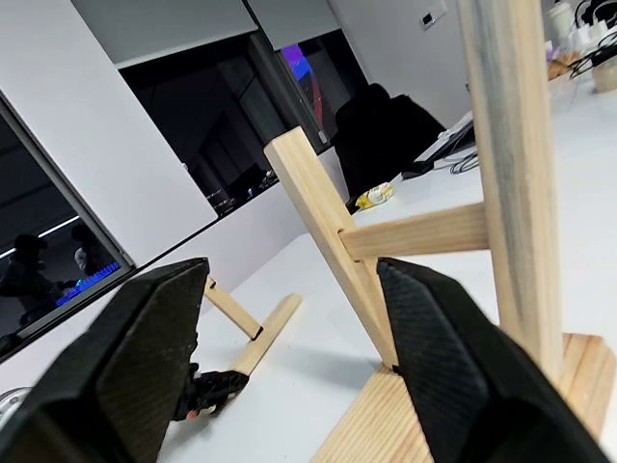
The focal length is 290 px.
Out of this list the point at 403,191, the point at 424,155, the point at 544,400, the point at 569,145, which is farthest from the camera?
the point at 424,155

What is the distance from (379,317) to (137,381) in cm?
20.7

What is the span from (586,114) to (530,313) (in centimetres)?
67.8

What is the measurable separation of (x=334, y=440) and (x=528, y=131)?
230 millimetres

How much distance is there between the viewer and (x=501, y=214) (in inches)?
5.37

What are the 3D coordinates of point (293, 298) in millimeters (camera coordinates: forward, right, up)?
(573, -14, -97)

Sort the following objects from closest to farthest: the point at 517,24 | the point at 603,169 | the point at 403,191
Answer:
the point at 517,24 → the point at 603,169 → the point at 403,191

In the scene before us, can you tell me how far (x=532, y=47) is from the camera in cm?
11.6

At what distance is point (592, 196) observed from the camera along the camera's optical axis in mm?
339

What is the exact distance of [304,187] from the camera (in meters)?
0.242

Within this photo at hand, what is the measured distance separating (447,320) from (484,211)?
106 mm

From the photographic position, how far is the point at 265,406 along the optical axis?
0.347m

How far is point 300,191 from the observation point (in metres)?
0.240

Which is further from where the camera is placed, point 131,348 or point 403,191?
point 403,191

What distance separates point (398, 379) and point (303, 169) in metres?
0.190

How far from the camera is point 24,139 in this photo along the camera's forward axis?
1263 millimetres

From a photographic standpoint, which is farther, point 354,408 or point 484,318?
point 354,408

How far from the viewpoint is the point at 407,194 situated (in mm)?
779

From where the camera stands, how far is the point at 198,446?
13.98 inches

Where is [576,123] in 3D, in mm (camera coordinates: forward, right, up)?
(549, 523, 237)

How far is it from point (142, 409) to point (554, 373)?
206 millimetres

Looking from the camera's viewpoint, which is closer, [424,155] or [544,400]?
[544,400]

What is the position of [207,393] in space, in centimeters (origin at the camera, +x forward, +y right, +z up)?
(35.5, -11.2, -17.4)
